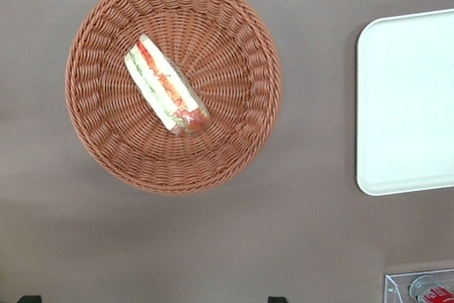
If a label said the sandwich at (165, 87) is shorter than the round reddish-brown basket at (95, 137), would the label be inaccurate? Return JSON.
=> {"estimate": "no"}
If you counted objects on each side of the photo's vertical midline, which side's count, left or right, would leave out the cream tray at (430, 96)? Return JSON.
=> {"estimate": "left"}
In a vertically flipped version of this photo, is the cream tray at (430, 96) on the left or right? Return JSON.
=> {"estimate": "right"}
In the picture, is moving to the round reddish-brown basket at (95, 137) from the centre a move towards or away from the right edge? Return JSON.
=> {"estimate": "away from"}
